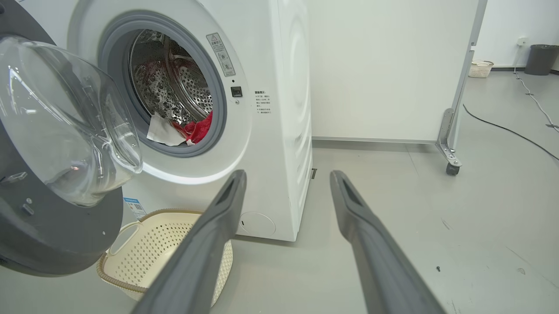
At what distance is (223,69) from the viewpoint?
416 millimetres

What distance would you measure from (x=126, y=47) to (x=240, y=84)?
0.936ft

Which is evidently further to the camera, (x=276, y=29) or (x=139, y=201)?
(x=139, y=201)

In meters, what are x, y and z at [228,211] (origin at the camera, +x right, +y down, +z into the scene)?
(-0.021, 0.015, 0.085)

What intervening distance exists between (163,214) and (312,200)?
476 millimetres

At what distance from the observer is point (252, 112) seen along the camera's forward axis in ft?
1.40

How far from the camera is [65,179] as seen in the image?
0.28m

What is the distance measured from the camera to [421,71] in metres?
0.79

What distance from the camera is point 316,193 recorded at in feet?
2.62

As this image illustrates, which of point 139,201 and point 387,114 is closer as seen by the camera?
point 139,201

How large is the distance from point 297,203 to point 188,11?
0.48 m

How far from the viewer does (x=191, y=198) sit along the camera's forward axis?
0.60m

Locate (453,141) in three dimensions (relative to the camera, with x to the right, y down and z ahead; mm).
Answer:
(705, -124, 849)

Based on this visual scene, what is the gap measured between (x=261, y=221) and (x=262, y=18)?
17.92 inches

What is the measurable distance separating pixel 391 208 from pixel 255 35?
62.3 centimetres

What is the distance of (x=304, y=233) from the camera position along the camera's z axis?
642mm

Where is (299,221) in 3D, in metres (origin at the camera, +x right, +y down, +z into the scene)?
(0.059, 0.147, 0.636)

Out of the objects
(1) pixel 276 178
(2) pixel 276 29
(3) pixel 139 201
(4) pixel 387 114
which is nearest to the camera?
(2) pixel 276 29

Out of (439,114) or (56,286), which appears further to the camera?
(439,114)

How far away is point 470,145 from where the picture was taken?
3.130 ft

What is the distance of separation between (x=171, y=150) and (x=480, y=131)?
55.51 inches

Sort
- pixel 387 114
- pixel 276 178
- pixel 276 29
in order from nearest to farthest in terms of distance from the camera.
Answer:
pixel 276 29 → pixel 276 178 → pixel 387 114

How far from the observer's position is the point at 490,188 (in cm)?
70.3
